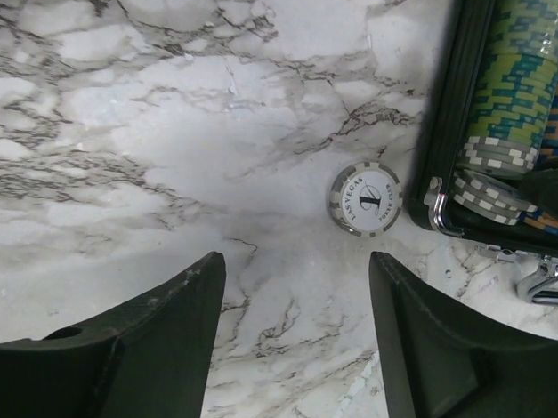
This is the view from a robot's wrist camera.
I'd like the distance from the camera to point (32, 157). In centimeters, please. Answer: 16.9 centimeters from the camera.
How far is it from point (548, 121) over to point (110, 14) (centimeters)? Answer: I'd say 21.4 centimeters.
I'm trying to figure out how much farther back point (548, 121) is than point (141, 351). Any idea (centimeters)? Answer: Approximately 11.0 centimeters.
